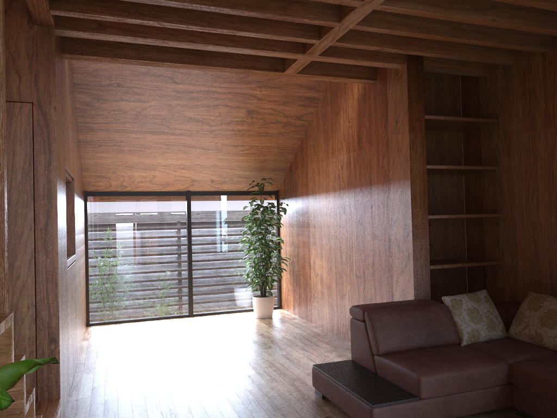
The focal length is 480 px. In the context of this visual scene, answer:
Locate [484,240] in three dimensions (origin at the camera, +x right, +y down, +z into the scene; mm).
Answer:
(1660, 238, 4032)

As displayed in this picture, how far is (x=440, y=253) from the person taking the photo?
4154 millimetres

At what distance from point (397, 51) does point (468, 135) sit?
49.7 inches

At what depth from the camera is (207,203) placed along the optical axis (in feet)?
20.0

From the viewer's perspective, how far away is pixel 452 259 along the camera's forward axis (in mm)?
4137

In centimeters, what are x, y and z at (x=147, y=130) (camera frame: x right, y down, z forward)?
(-142, -83, 495)

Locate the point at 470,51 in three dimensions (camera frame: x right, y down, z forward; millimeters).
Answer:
(1337, -1162, 3497)

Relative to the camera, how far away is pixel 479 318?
3.24m

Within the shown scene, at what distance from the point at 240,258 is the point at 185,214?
90 centimetres

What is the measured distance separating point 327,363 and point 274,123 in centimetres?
286

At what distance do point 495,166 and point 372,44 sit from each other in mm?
1509

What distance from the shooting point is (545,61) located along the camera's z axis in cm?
344

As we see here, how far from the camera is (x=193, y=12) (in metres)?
2.81

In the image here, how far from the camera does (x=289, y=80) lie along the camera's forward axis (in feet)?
15.6

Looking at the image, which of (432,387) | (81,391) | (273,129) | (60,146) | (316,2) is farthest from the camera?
(273,129)

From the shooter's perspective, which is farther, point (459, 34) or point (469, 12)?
point (459, 34)

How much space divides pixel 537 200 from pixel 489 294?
2.98 ft

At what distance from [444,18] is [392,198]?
1445 millimetres

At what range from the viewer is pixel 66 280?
3.19 m

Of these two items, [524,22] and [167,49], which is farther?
[167,49]

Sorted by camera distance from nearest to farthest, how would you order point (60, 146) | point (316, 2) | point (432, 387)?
point (432, 387)
point (316, 2)
point (60, 146)

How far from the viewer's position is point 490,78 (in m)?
3.94

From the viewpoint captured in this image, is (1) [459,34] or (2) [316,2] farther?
(1) [459,34]
